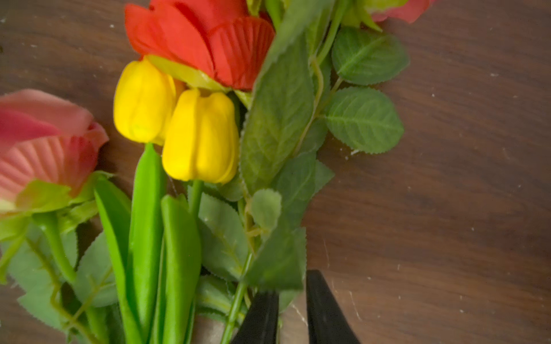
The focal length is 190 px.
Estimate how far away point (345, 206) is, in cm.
13.1
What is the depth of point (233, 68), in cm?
8.3
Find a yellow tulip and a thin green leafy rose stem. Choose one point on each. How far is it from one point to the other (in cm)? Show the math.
Yellow tulip: pixel (201, 142), depth ≈ 8.6 cm
Thin green leafy rose stem: pixel (240, 295), depth ≈ 10.9 cm
Difference across the image ≈ 7.9 cm
Depth difference = 10.9 - 8.6 = 2.3 cm
Straight-line distance = √(difference across the image² + depth difference²) = √(7.9² + 2.3²) = 8.2 cm
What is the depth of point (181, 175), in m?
0.09
